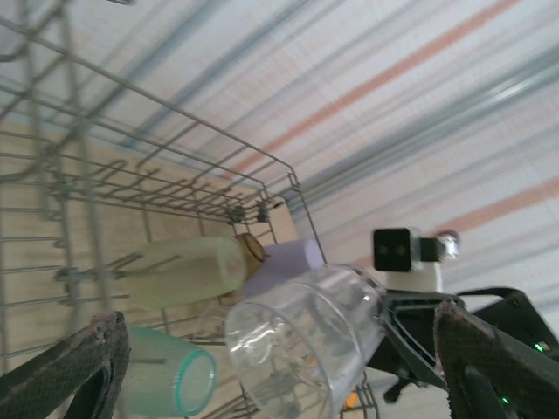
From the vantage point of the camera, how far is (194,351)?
29.8cm

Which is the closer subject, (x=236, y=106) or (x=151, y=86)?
(x=151, y=86)

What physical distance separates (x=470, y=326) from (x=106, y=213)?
46.1cm

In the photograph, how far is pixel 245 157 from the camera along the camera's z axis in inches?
29.29

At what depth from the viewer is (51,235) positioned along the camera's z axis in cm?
37.0

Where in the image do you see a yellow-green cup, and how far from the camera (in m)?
(188, 271), 0.355 m

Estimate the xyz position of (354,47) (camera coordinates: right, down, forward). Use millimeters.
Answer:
(124, -254, 537)

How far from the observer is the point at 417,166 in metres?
0.887

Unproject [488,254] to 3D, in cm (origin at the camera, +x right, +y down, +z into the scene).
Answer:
(49.7, 11.0, 78.8)

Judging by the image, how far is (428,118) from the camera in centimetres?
84.6

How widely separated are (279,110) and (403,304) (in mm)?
476

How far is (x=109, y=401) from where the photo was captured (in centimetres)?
8.5

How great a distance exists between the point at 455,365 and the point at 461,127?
900 millimetres

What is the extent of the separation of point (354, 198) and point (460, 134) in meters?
0.310

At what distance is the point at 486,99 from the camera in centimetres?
80.4

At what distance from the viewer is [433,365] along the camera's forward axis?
22.7cm

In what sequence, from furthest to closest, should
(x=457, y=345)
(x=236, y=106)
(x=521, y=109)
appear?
1. (x=521, y=109)
2. (x=236, y=106)
3. (x=457, y=345)

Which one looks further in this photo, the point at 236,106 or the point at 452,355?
the point at 236,106
